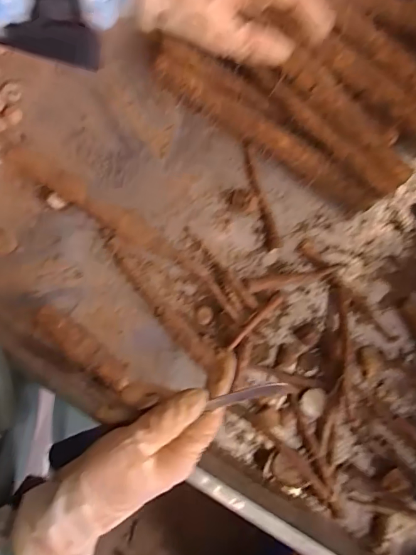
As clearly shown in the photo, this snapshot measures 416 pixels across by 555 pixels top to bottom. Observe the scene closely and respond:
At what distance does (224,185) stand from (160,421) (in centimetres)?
29.7

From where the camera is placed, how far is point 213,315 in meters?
0.44

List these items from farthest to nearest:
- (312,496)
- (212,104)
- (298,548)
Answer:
(212,104), (312,496), (298,548)

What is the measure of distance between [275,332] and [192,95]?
299 mm

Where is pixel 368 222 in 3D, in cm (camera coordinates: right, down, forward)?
(19.4, -6.7, 48.4)

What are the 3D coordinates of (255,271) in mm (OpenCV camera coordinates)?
(55, -7, 455)

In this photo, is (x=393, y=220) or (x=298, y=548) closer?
(x=298, y=548)

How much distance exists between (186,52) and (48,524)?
0.48 metres

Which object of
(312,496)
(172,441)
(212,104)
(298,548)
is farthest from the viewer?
(212,104)

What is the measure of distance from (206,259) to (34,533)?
297mm

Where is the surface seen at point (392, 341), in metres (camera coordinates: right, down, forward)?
(0.212, 0.074, 0.459)

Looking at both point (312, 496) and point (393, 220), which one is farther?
point (393, 220)

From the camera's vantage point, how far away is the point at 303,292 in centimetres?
46.1

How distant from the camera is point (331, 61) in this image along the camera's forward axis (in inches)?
16.61

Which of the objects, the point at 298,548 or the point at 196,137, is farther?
the point at 196,137

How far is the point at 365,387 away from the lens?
0.45 m

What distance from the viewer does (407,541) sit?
0.43 metres

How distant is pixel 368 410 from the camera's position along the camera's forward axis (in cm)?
44.6

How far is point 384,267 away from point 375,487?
9.62 inches

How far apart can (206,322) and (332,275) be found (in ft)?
0.50

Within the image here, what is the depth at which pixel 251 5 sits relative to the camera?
309mm

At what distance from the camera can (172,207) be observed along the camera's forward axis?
459 mm

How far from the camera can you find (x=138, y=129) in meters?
0.47
